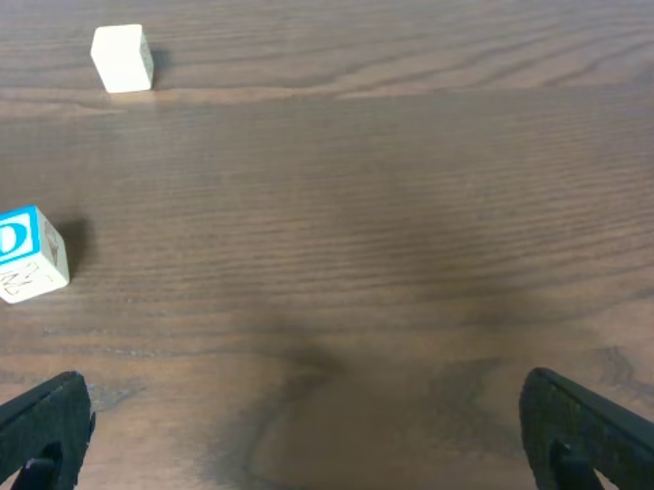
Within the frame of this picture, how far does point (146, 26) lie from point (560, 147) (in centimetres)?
30.6

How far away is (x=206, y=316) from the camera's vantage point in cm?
20.5

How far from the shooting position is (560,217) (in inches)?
9.71

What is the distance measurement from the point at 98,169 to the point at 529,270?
0.242 m

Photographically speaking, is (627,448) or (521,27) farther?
(521,27)

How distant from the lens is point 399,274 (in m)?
0.222

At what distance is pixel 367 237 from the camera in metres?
0.233

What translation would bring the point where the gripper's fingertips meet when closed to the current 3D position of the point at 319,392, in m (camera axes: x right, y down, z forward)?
(0.003, 0.029, 0.095)

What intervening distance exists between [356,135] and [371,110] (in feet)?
0.081

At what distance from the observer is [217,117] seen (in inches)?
10.93

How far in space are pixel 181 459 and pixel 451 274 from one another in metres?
0.148

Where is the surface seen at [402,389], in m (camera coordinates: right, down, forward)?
(0.032, 0.062, 0.192)

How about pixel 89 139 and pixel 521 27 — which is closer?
pixel 89 139

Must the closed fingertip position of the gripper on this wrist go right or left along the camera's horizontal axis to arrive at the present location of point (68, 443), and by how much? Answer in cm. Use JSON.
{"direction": "left", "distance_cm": 4.6}

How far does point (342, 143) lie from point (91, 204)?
0.149m

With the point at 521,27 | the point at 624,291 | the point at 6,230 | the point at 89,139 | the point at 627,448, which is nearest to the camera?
the point at 627,448

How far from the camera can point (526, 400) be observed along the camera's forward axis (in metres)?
0.094

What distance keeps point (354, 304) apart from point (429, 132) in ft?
0.422

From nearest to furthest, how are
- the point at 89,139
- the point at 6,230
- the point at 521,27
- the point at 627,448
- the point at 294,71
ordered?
the point at 627,448
the point at 6,230
the point at 89,139
the point at 294,71
the point at 521,27

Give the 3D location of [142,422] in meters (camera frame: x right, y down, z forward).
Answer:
(-0.077, 0.074, 0.178)

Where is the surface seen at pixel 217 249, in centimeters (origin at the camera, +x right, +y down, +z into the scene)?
(-5.7, 0.2, 22.5)

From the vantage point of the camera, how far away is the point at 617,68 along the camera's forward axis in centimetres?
32.1

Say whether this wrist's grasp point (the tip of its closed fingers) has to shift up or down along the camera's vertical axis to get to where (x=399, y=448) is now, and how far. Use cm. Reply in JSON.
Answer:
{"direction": "down", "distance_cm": 4.7}

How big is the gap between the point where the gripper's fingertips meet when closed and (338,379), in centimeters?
10.1

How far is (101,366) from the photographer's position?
0.622ft

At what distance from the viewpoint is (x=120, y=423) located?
0.583ft

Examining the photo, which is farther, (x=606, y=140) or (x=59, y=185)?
(x=606, y=140)
